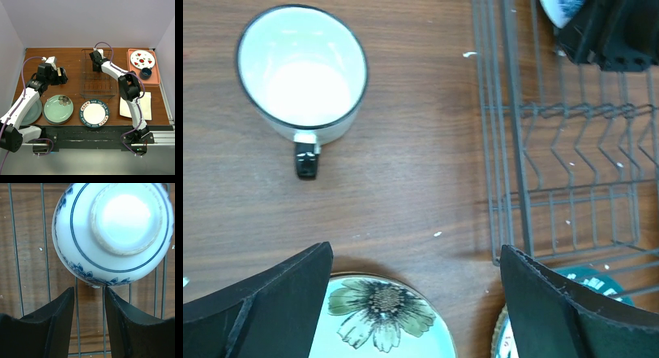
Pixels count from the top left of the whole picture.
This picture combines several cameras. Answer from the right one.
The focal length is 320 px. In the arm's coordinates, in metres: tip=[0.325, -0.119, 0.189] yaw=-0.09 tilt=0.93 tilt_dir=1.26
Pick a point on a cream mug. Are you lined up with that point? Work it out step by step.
Cream mug: at (301, 77)
Going straight down, the gripper lands at: (370, 232)
Gap right in the picture ≈ -0.067 m
Gap up in the picture ≈ 0.143 m
Picture right, in the arm's axes = (cos(yaw), sin(yaw)) = (cos(-0.09), sin(-0.09)) = (0.996, -0.090)
Picture up, in the arm's axes = (-sin(yaw), cos(yaw)) = (0.090, 0.996)
Move = gap right × picture right + gap up × picture up = -0.067 × (0.996, -0.090) + 0.143 × (0.090, 0.996) = (-0.054, 0.148) m
Target = tip + move = (0.325, -0.119) + (-0.054, 0.148) = (0.271, 0.029) m
Distance to move = √((-0.054)² + 0.148²) = 0.158 m
Lined up (within 0.02 m)? 0.158 ≥ 0.02, so no
